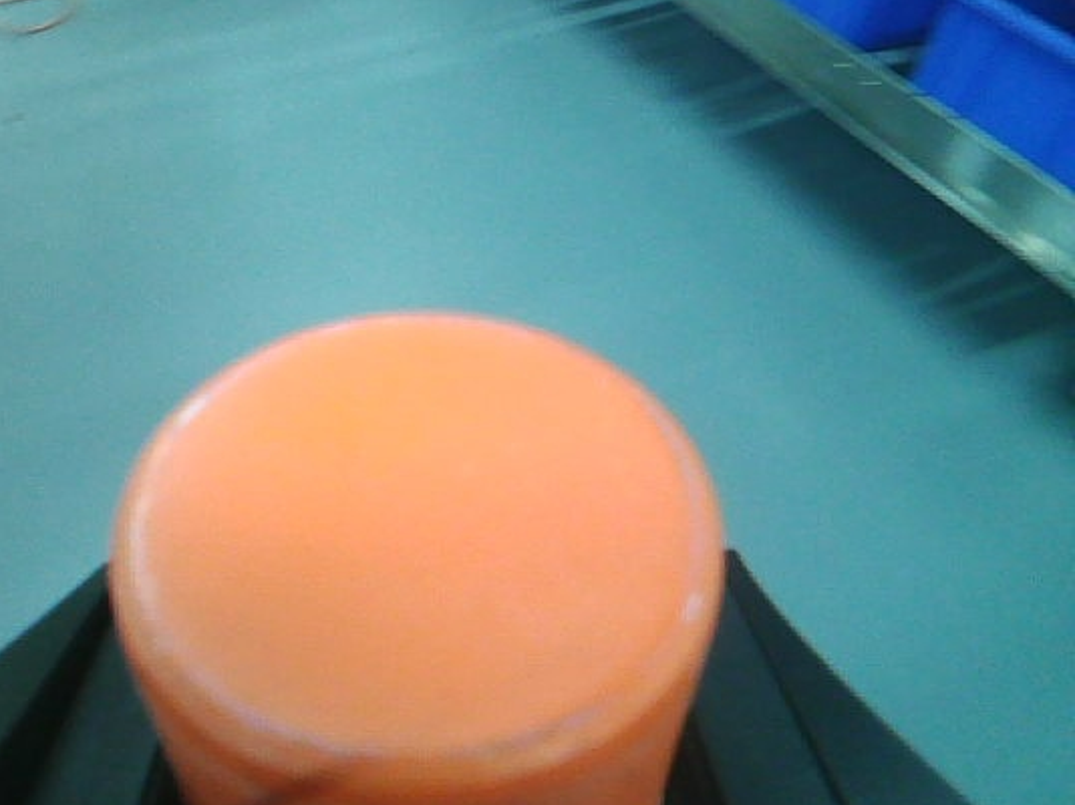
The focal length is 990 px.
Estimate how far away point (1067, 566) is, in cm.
130.0
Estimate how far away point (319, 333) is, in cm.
9.9
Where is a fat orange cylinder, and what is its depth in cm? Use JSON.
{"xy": [413, 518], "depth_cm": 8.1}
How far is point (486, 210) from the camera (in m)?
1.769
